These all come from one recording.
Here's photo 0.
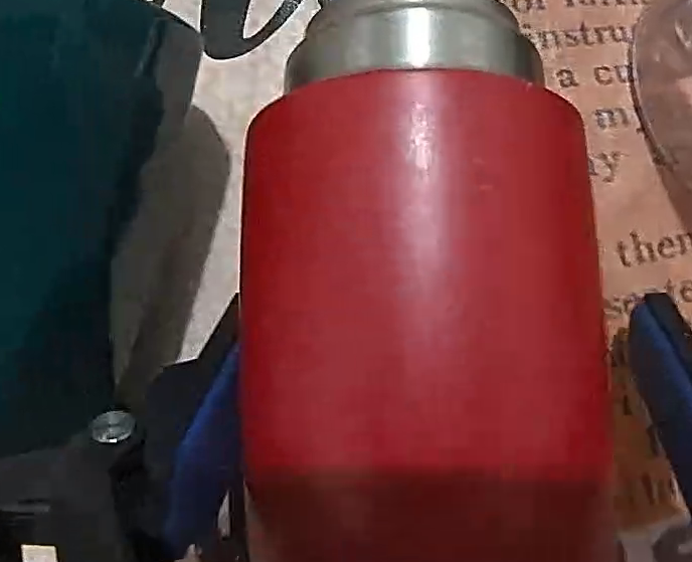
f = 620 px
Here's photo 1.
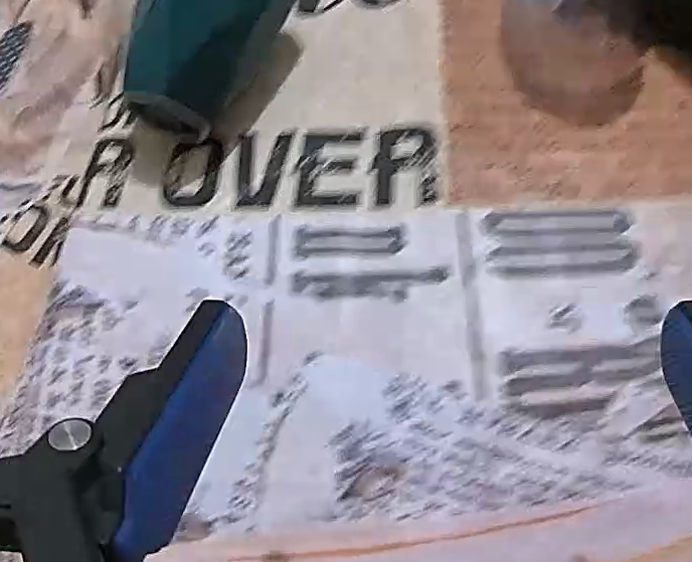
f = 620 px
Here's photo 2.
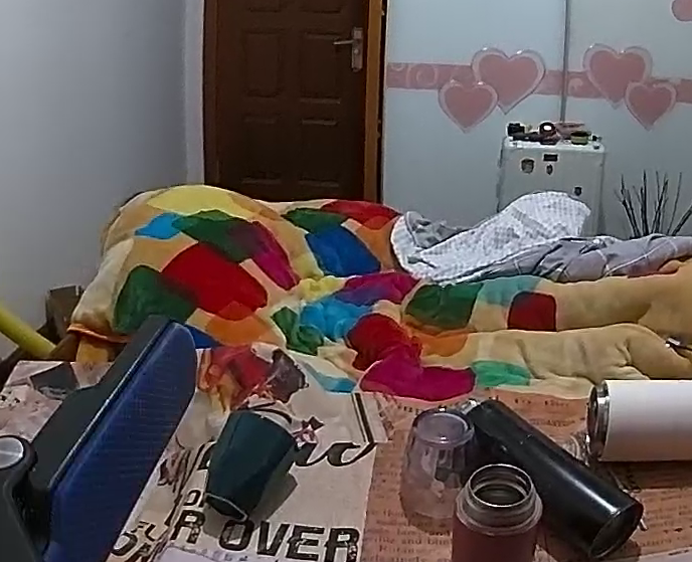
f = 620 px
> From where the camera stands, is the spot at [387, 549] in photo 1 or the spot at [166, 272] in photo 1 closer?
The spot at [387, 549] in photo 1
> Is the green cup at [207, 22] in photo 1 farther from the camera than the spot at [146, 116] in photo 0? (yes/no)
Yes
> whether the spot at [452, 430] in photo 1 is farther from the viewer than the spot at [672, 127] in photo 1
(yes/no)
No
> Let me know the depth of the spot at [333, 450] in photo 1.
7.8 inches
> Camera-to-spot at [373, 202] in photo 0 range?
3.1 inches
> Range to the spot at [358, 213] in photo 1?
9.5 inches
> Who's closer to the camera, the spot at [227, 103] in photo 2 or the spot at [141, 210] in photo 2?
The spot at [141, 210] in photo 2
